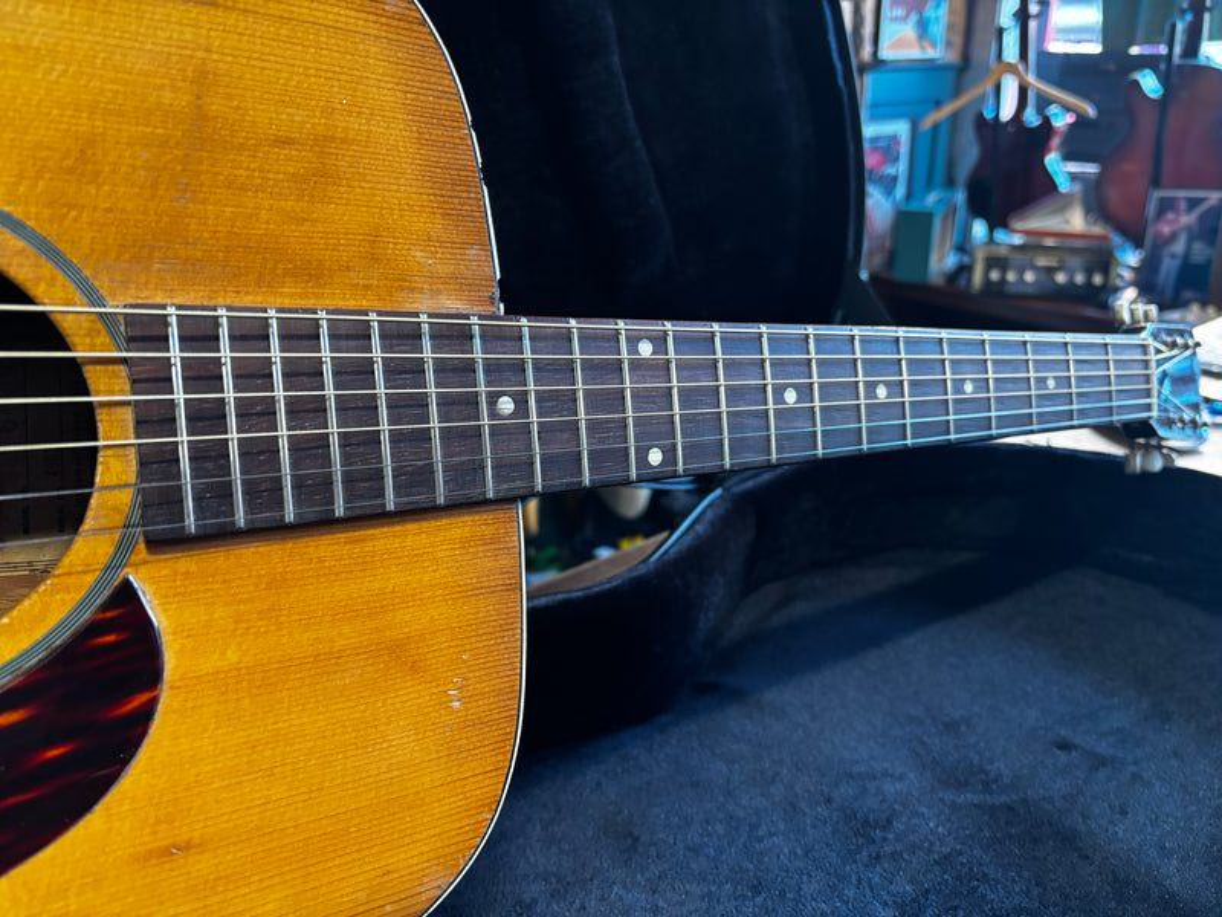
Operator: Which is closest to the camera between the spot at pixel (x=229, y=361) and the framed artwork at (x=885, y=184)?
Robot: the spot at pixel (x=229, y=361)
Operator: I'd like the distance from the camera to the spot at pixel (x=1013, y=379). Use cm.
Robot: 131.0 cm
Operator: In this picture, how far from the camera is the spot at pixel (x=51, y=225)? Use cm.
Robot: 89.7 cm
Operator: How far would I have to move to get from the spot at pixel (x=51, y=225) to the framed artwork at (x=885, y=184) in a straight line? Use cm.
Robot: 211.4 cm
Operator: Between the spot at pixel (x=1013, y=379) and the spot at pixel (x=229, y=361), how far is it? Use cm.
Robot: 94.5 cm
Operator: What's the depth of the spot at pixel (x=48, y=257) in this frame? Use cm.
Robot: 89.0 cm
